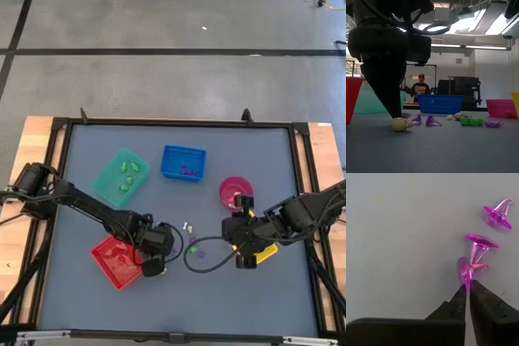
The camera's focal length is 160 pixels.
Seen from the camera, the purple witch hat seen at (465, 270) lies at a depth of 4.2 inches.
Measured from the camera, pixel (513, 208) is 4.2 inches away.
The picture puts pixel (409, 201) at a depth of 4.3 inches.
Going straight from pixel (375, 267) to the purple witch hat seen at (465, 270) covers 2.4 inches.
From the lens, pixel (375, 267) is about 4.4 inches away.
The camera is separated from pixel (463, 240) by 4.3 inches.
